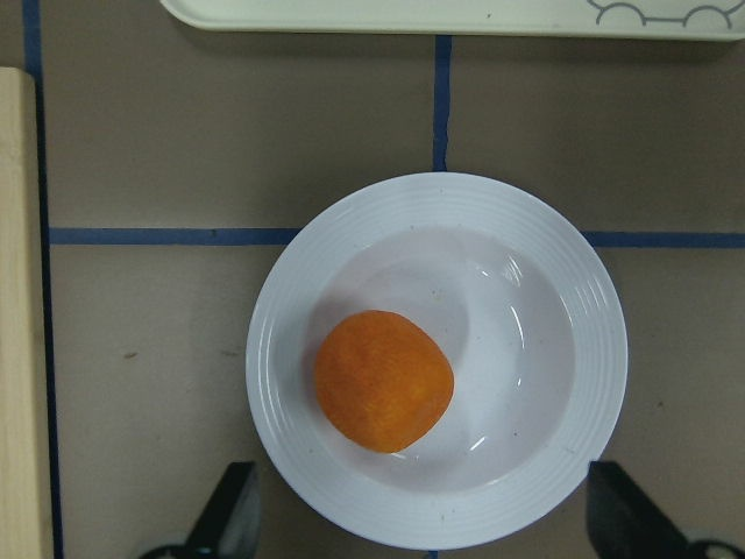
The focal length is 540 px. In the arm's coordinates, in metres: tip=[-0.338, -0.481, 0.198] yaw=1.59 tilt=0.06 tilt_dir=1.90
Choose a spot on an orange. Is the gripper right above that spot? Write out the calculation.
Orange: at (384, 375)
Going straight down, the gripper lands at: (383, 361)
Error right in the image ≈ 0.000 m
Error up in the image ≈ -0.008 m
Image right, in the arm's axes = (cos(yaw), sin(yaw)) = (cos(1.59), sin(1.59)) = (-0.019, 1.000)
Image up, in the arm's axes = (-sin(yaw), cos(yaw)) = (-1.000, -0.019)
Move = error right × image right + error up × image up = 0.000 × (-0.019, 1.000) + (-0.008) × (-1.000, -0.019) = (0.008, 0.000) m
New position = tip + move = (-0.338, -0.481) + (0.008, 0.000) = (-0.330, -0.481) m
Distance to move = √(0.008² + 0.000²) = 0.008 m
Lined up (within 0.02 m)? 0.008 < 0.02, so yes
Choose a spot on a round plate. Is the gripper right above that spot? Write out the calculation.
Round plate: at (467, 255)
Going straight down, the gripper lands at: (383, 361)
Error right in the image ≈ 0.057 m
Error up in the image ≈ 0.057 m
Image right, in the arm's axes = (cos(yaw), sin(yaw)) = (cos(1.59), sin(1.59)) = (-0.019, 1.000)
Image up, in the arm's axes = (-sin(yaw), cos(yaw)) = (-1.000, -0.019)
Move = error right × image right + error up × image up = 0.057 × (-0.019, 1.000) + 0.057 × (-1.000, -0.019) = (-0.058, 0.056) m
New position = tip + move = (-0.338, -0.481) + (-0.058, 0.056) = (-0.396, -0.425) m
Distance to move = √((-0.058)² + 0.056²) = 0.081 m
Lined up (within 0.02 m)? 0.081 ≥ 0.02, so no
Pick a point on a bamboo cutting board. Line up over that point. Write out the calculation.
Bamboo cutting board: at (25, 441)
Going straight down, the gripper lands at: (383, 361)
Error right in the image ≈ -0.228 m
Error up in the image ≈ -0.060 m
Image right, in the arm's axes = (cos(yaw), sin(yaw)) = (cos(1.59), sin(1.59)) = (-0.019, 1.000)
Image up, in the arm's axes = (-sin(yaw), cos(yaw)) = (-1.000, -0.019)
Move = error right × image right + error up × image up = -0.228 × (-0.019, 1.000) + (-0.060) × (-1.000, -0.019) = (0.064, -0.227) m
New position = tip + move = (-0.338, -0.481) + (0.064, -0.227) = (-0.274, -0.708) m
Distance to move = √(0.064² + (-0.227)²) = 0.236 m
Lined up to begin with (within 0.02 m)? 0.236 ≥ 0.02, so no
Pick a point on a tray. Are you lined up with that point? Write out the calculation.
Tray: at (694, 20)
Going straight down, the gripper lands at: (383, 361)
Error right in the image ≈ 0.207 m
Error up in the image ≈ 0.208 m
Image right, in the arm's axes = (cos(yaw), sin(yaw)) = (cos(1.59), sin(1.59)) = (-0.019, 1.000)
Image up, in the arm's axes = (-sin(yaw), cos(yaw)) = (-1.000, -0.019)
Move = error right × image right + error up × image up = 0.207 × (-0.019, 1.000) + 0.208 × (-1.000, -0.019) = (-0.212, 0.203) m
New position = tip + move = (-0.338, -0.481) + (-0.212, 0.203) = (-0.550, -0.278) m
Distance to move = √((-0.212)² + 0.203²) = 0.294 m
Lined up (within 0.02 m)? 0.294 ≥ 0.02, so no
